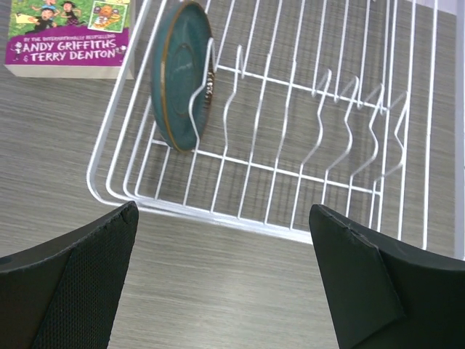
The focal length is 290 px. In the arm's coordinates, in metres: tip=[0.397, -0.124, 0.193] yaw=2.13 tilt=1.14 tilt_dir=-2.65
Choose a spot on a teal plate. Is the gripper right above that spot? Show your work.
Teal plate: at (184, 30)
Going straight down, the gripper lands at: (205, 232)
Gap right in the picture ≈ -0.029 m
Gap up in the picture ≈ 0.175 m
Picture right, in the arm's axes = (cos(yaw), sin(yaw)) = (cos(2.13), sin(2.13)) = (-0.531, 0.848)
Picture up, in the arm's axes = (-sin(yaw), cos(yaw)) = (-0.848, -0.531)
Move = gap right × picture right + gap up × picture up = -0.029 × (-0.531, 0.848) + 0.175 × (-0.848, -0.531) = (-0.133, -0.118) m
New position = tip + move = (0.397, -0.124) + (-0.133, -0.118) = (0.264, -0.242) m
Distance to move = √((-0.133)² + (-0.118)²) = 0.178 m
Lined up (within 0.02 m)? 0.178 ≥ 0.02, so no
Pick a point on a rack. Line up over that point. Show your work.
Rack: at (347, 167)
Going straight down, the gripper lands at: (205, 232)
Gap right in the picture ≈ 0.176 m
Gap up in the picture ≈ 0.080 m
Picture right, in the arm's axes = (cos(yaw), sin(yaw)) = (cos(2.13), sin(2.13)) = (-0.531, 0.848)
Picture up, in the arm's axes = (-sin(yaw), cos(yaw)) = (-0.848, -0.531)
Move = gap right × picture right + gap up × picture up = 0.176 × (-0.531, 0.848) + 0.080 × (-0.848, -0.531) = (-0.161, 0.107) m
New position = tip + move = (0.397, -0.124) + (-0.161, 0.107) = (0.236, -0.017) m
Distance to move = √((-0.161)² + 0.107²) = 0.193 m
Lined up before the move (within 0.02 m)? 0.193 ≥ 0.02, so no
